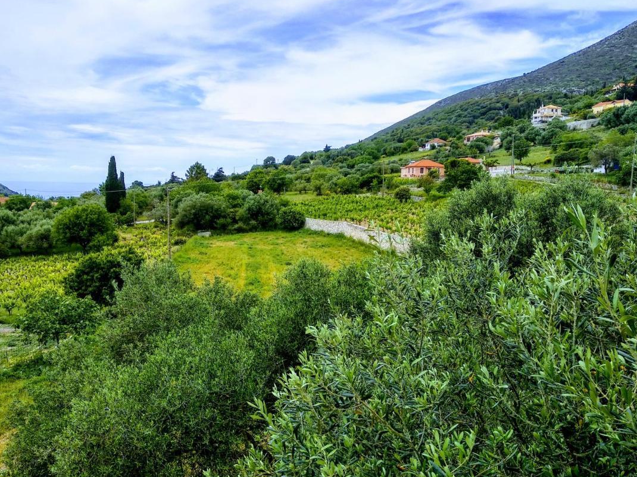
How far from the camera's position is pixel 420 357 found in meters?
3.69

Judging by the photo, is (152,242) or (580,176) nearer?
(580,176)

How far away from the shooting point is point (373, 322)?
16.8 ft

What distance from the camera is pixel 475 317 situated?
4.78 m

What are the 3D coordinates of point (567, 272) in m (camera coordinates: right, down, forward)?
(2.75, 0.38, 4.03)

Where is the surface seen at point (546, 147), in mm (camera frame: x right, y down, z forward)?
(41696, -16713, 66772)

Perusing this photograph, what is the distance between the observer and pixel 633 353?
255 centimetres

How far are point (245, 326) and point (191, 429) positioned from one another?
442 cm

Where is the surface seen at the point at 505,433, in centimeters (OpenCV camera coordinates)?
(167, 174, 321)

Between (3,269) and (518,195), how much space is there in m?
55.8

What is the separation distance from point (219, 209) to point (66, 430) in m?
48.8

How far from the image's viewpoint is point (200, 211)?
5382cm

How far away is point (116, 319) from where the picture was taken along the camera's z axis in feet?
49.2

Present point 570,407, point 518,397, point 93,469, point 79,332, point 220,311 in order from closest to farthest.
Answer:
point 570,407
point 518,397
point 93,469
point 220,311
point 79,332

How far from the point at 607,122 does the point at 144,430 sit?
9331cm

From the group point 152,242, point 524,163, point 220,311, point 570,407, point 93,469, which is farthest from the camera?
point 524,163

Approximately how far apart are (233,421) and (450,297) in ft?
20.4

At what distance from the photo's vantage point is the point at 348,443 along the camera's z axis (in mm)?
3285

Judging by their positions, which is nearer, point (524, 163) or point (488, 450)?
point (488, 450)

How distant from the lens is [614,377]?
273cm

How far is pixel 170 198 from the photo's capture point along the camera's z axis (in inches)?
2643

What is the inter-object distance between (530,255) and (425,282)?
30.0 feet

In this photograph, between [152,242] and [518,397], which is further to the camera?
[152,242]
